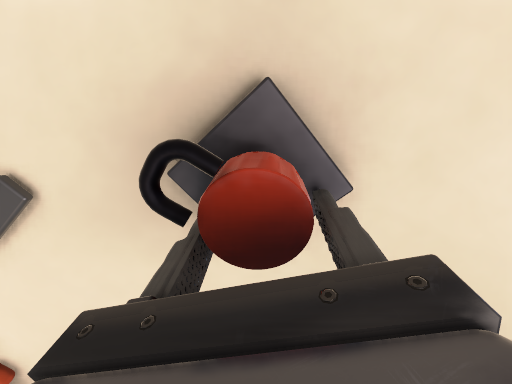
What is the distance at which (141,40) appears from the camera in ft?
0.448

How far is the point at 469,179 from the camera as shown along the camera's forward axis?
159mm

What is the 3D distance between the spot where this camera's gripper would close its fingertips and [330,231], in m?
0.061

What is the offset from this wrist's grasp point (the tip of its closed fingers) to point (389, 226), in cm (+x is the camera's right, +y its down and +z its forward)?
(10.1, 1.1, 2.2)

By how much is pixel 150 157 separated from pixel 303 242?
0.073 metres

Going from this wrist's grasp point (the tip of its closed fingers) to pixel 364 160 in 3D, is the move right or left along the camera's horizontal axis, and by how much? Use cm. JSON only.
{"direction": "right", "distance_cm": 7.2}

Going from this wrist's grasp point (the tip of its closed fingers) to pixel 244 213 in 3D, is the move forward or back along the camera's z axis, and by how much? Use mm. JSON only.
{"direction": "back", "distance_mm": 58}

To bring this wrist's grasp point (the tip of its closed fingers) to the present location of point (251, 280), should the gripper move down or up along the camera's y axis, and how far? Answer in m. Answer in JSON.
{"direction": "down", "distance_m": 0.066}

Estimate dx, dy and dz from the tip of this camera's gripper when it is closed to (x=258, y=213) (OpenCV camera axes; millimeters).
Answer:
(-4, -7, -58)

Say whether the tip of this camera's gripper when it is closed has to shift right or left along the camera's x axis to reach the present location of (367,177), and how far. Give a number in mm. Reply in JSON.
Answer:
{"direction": "right", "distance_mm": 76}

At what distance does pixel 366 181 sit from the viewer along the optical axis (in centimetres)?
16.4

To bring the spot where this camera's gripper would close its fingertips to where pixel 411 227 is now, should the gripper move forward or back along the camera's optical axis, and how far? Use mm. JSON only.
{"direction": "forward", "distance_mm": 21}

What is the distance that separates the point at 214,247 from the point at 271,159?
1.93 inches

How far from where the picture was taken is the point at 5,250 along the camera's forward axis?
0.682ft

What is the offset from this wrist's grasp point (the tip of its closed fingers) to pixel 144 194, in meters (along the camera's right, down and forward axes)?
(-0.050, -0.015, -0.064)

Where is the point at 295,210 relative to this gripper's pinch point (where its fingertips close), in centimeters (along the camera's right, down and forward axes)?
(1.2, -0.8, -6.0)

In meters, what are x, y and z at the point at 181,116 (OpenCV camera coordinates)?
(-0.051, -0.051, 0.153)

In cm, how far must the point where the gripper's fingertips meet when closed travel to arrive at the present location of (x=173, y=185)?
7.4

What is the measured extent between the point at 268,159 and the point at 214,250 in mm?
50

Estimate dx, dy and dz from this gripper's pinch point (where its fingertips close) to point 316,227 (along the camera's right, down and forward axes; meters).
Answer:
(0.044, 0.013, 0.026)
